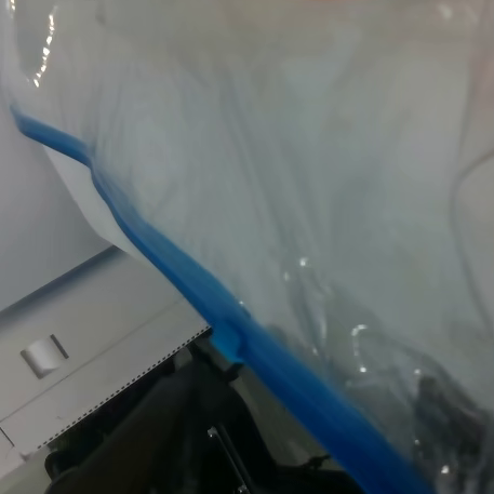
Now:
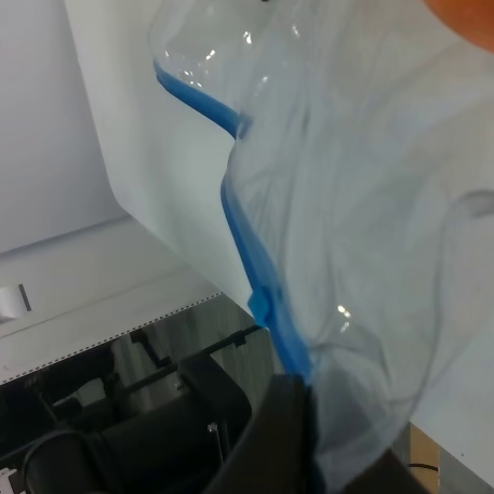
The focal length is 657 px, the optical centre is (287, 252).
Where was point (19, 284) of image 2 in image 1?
[51, 335]
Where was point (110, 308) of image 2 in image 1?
[145, 338]
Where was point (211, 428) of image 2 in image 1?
[211, 433]
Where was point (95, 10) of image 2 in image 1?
[9, 51]
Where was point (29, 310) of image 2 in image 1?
[67, 358]
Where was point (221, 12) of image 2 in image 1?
[86, 16]
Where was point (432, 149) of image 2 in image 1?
[280, 94]
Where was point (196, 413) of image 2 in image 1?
[194, 421]
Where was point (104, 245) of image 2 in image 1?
[121, 279]
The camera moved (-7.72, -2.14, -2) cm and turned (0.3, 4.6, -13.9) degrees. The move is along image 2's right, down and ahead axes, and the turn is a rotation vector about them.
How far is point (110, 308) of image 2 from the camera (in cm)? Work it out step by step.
Same point in image 1: (145, 338)
Lens distortion: small
Without the rotation = (145, 338) rotated by (-0.3, -4.6, 13.9) degrees = (72, 299)
Disparity in x = 72 - 110 = -38 px
Pixels from centre = 72 - 287 = -215 px
Depth = (focal length × move right - pixels from centre × move ahead) / disparity = (657 × (-7.72) - (-215) × (-2)) / (-38) = (-5072.04 - 430) / (-38) = -5502.04 / (-38) = 144.8 cm
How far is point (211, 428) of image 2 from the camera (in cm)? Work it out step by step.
Same point in image 1: (211, 433)
Lens distortion: small
Without the rotation = (211, 433) rotated by (-0.3, -4.6, 13.9) degrees = (115, 409)
Disparity in x = 115 - 211 = -96 px
Pixels from centre = 115 - 287 = -172 px
Depth = (focal length × move right - pixels from centre × move ahead) / disparity = (657 × (-7.72) - (-172) × (-2)) / (-96) = (-5072.04 - 344) / (-96) = -5416.04 / (-96) = 56.4 cm
